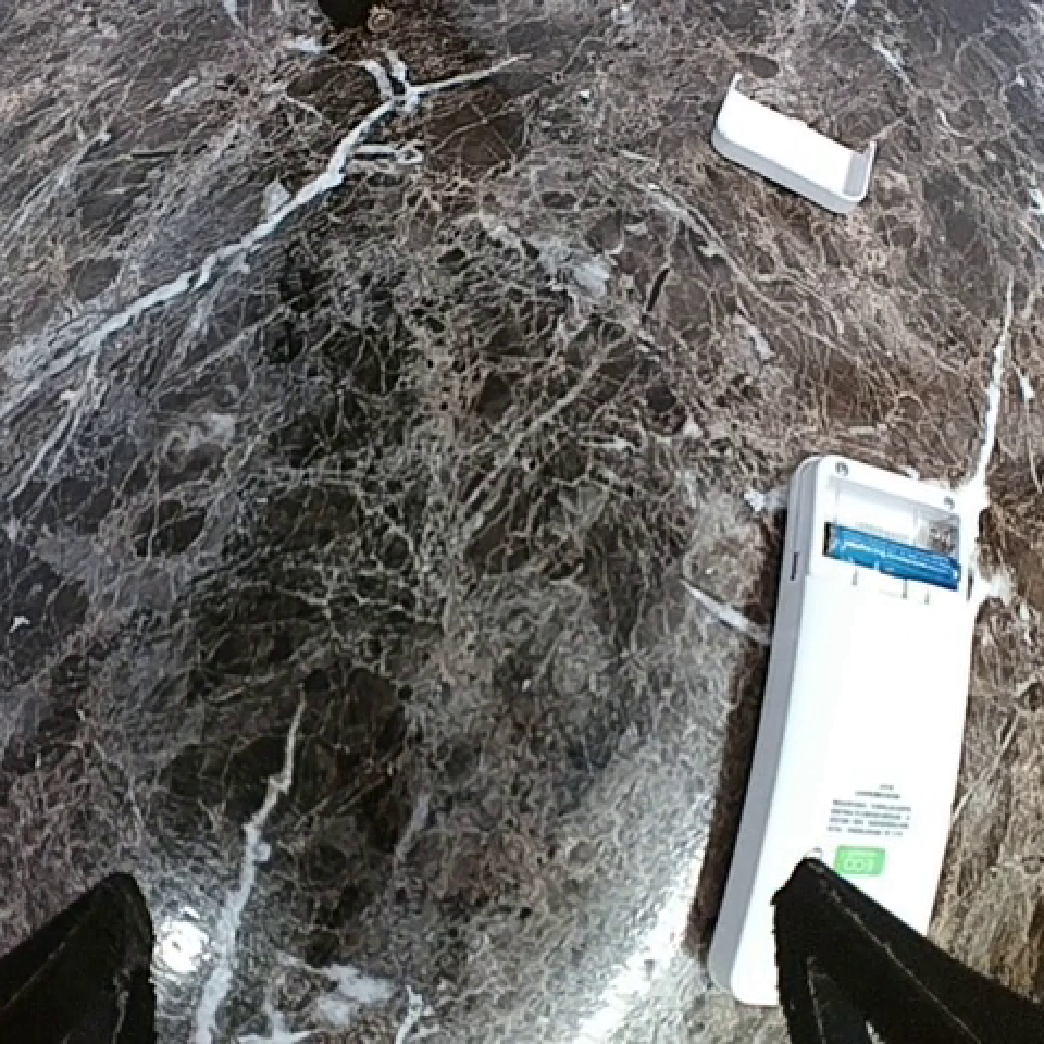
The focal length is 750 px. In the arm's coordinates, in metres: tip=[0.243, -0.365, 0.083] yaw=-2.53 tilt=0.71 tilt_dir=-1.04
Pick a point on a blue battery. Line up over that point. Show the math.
Blue battery: at (875, 553)
Spot straight below the gripper: (446, 849)
Error right in the picture ≈ 0.108 m
Error up in the picture ≈ 0.065 m
Picture right, in the arm's axes = (cos(yaw), sin(yaw)) = (cos(-2.53), sin(-2.53)) = (-0.819, -0.574)
Picture up, in the arm's axes = (-sin(yaw), cos(yaw)) = (0.574, -0.819)
Move = error right * picture right + error up * picture up = 0.108 * (-0.819, -0.574) + 0.065 * (0.574, -0.819) = (-0.051, -0.115) m
New position = tip + move = (0.243, -0.365) + (-0.051, -0.115) = (0.192, -0.480) m
Distance to move = sqrt((-0.051)^2 + (-0.115)^2) = 0.126 m
Already lined up (within 0.02 m)? 0.126 >= 0.02, so no
